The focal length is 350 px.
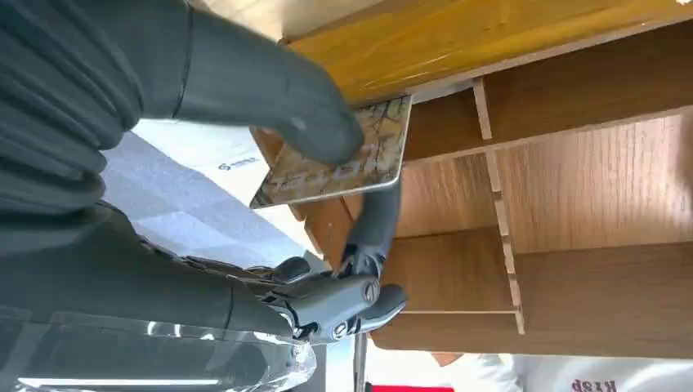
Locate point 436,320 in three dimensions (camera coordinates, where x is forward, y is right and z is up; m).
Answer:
(0.237, 0.060, -0.082)

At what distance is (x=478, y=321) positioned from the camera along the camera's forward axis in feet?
0.743

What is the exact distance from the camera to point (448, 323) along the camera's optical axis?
23.3cm

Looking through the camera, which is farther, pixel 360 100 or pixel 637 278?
pixel 637 278

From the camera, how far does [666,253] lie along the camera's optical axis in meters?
0.202

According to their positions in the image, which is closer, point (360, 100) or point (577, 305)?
point (360, 100)

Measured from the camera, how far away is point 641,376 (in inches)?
27.78

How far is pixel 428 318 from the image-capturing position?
0.788 feet

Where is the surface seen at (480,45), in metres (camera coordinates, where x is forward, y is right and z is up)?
(0.130, 0.049, 0.057)

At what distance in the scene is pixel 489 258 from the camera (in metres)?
0.217

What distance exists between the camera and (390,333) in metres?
0.246

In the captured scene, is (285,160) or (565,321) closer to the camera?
(285,160)

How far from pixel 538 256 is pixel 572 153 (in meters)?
0.079

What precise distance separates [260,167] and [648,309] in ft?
0.930

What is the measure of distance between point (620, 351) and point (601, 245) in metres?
0.061

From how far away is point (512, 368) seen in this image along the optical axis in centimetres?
83.9

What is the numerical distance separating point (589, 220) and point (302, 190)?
0.183 m

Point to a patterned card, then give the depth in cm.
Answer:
[369,159], 11.4 cm
